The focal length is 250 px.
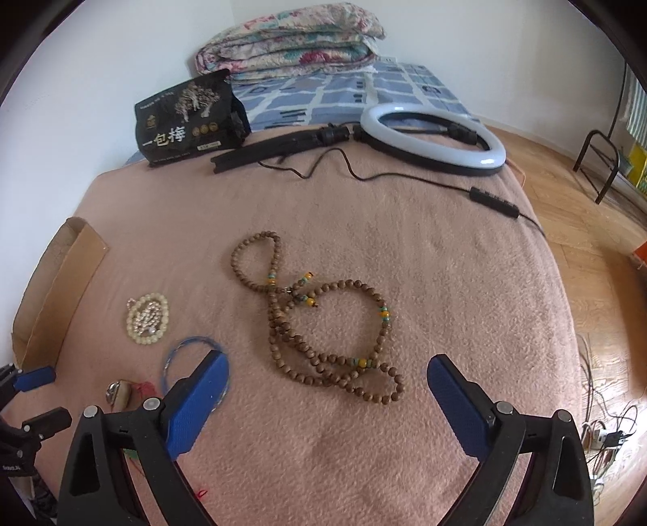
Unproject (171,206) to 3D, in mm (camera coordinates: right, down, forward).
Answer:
(-227, -110, 304)

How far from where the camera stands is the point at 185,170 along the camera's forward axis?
0.356 m

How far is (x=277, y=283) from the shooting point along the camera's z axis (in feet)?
0.706

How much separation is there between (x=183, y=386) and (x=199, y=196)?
30.3 cm

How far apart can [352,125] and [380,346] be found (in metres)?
0.339

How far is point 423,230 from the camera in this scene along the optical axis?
23.2cm

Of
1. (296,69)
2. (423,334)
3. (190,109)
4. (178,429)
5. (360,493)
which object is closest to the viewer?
(178,429)

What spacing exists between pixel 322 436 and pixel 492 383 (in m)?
0.134

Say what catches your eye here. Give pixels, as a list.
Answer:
- folded quilt (291, 41)
- bangle (190, 348)
- long brown bead necklace (316, 324)
- ring light (433, 138)

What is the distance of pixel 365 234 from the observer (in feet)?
0.773

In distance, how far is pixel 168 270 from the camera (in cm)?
23.9

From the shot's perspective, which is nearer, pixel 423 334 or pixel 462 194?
pixel 423 334

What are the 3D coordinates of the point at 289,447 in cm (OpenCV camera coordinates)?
(-2.5, 11.5, 14.4)

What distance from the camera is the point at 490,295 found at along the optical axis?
18.6 centimetres

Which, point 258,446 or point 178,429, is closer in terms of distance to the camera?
point 178,429

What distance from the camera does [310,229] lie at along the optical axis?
0.245 metres

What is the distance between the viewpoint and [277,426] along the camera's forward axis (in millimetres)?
152

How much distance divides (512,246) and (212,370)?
285 mm
